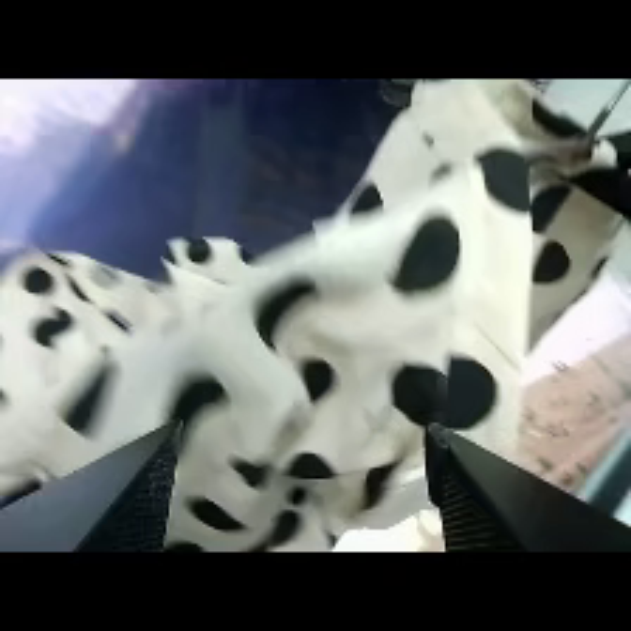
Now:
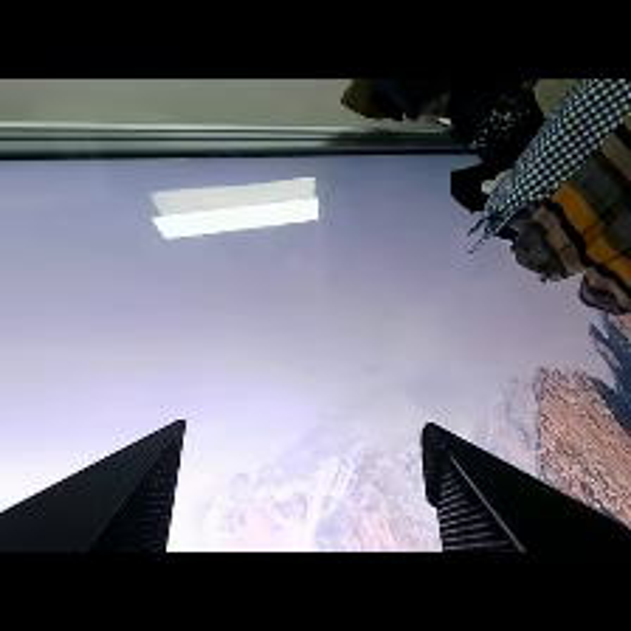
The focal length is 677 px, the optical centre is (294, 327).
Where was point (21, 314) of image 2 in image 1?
out of view
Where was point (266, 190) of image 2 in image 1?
out of view
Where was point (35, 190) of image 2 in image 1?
out of view
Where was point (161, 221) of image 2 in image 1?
out of view
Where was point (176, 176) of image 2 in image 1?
out of view
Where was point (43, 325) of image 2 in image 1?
out of view
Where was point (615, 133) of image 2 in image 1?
out of view
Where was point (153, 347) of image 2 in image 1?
out of view
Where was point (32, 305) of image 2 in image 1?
out of view
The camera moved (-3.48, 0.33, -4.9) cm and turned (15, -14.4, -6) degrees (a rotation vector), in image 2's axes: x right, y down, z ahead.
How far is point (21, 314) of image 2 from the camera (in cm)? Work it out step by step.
Same point in image 1: out of view, so can't triangulate
Estimated depth ≈ 65.5 cm
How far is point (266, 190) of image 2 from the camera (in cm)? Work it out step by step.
Same point in image 1: out of view, so can't triangulate
Estimated depth ≈ 92.2 cm
